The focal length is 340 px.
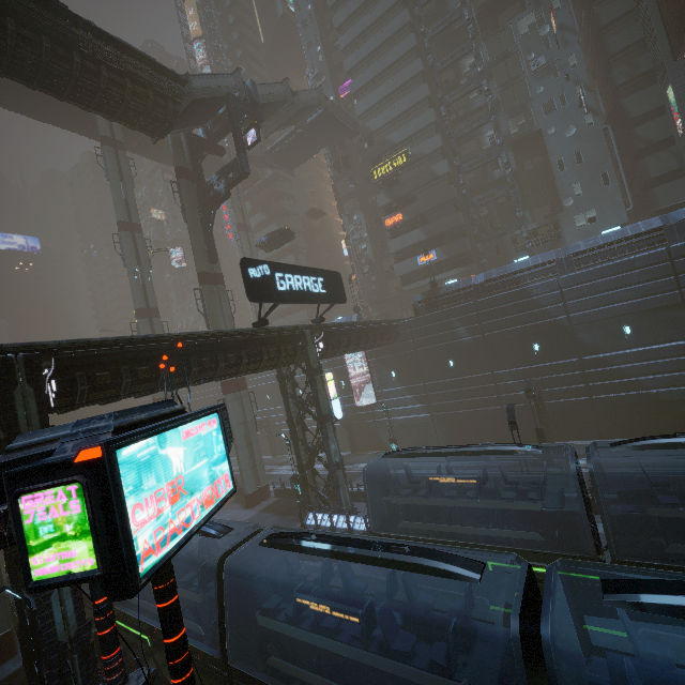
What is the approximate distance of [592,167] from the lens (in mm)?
33062

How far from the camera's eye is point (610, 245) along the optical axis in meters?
23.5

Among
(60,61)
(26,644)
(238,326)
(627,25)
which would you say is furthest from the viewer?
(238,326)

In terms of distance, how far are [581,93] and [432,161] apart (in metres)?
14.0

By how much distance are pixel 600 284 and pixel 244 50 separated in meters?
63.6

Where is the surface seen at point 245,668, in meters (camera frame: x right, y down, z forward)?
(-2.63, 8.84, 9.29)

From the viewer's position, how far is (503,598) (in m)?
12.0

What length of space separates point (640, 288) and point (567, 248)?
5.22 m

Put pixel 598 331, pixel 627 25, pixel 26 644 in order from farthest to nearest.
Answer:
1. pixel 627 25
2. pixel 598 331
3. pixel 26 644

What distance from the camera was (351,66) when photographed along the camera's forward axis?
1694 inches

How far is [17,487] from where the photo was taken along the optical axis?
3.46 meters

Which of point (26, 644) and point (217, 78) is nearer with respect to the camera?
point (26, 644)

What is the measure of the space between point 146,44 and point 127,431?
105415mm

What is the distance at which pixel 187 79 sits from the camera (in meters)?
22.7

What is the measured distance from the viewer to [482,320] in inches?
1100

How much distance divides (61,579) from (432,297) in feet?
98.4

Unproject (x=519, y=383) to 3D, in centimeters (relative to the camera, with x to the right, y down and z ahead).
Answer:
(1386, 322, 2680)

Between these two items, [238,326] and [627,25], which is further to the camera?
[238,326]

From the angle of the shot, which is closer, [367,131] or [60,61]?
[60,61]

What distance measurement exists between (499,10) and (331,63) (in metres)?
21.6

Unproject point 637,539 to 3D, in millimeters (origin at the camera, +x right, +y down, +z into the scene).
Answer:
(9955, 6667, 11562)

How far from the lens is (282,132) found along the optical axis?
58.3m

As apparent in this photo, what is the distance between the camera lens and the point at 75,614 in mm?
10156
